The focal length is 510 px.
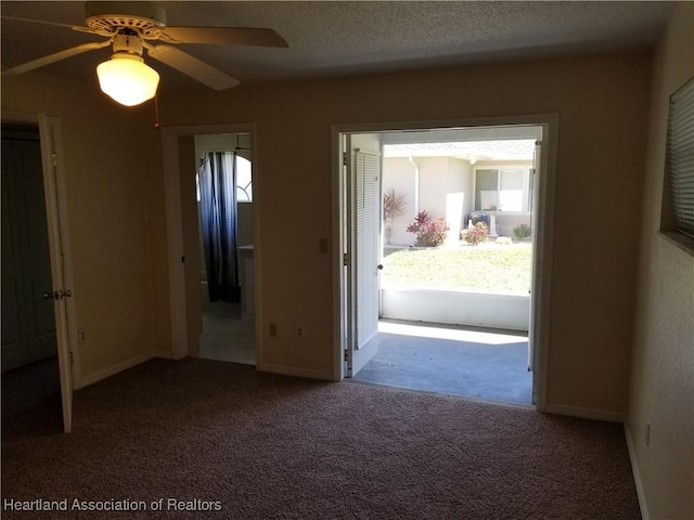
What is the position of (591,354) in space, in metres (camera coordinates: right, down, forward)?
(1.62, 0.63, 3.35)

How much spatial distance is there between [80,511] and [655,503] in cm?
258

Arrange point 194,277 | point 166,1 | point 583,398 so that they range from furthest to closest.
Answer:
point 194,277, point 583,398, point 166,1

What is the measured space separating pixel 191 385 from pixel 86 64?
2.42 metres

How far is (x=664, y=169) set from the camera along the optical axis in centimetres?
240

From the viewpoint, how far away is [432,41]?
2828 mm

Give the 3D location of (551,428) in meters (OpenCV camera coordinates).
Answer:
(1.31, 1.08, 3.24)

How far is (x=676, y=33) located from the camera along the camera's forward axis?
2268 mm

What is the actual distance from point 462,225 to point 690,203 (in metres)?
8.15

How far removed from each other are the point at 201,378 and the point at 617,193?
3331 millimetres

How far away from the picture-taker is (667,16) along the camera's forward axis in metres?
2.43

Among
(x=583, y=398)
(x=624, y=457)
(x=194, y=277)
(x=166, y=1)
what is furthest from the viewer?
(x=194, y=277)

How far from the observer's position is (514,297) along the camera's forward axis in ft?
18.7

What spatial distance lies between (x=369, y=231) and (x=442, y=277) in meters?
3.02

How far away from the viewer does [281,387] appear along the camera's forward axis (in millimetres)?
3938

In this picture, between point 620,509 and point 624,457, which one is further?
point 624,457

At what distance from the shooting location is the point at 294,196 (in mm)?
3971

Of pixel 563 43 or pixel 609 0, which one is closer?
pixel 609 0

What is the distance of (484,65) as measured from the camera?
3.34 meters

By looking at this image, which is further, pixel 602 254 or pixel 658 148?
pixel 602 254

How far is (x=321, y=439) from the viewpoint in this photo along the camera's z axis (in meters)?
3.12

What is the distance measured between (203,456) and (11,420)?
145 centimetres

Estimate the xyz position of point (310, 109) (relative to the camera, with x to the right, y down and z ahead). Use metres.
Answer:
(-0.28, -1.14, 3.84)
